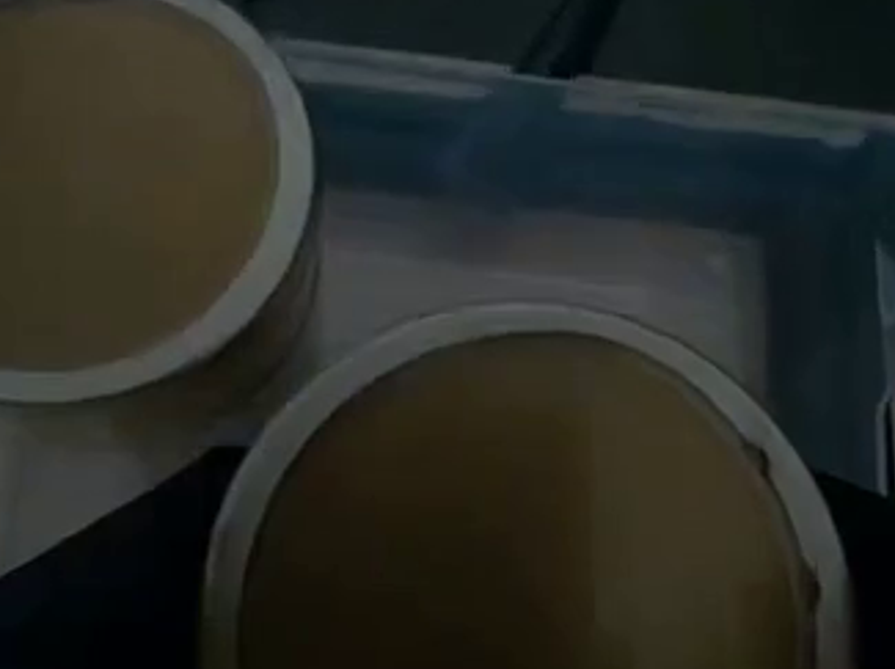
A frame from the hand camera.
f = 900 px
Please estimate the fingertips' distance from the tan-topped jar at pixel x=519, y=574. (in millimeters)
28 mm
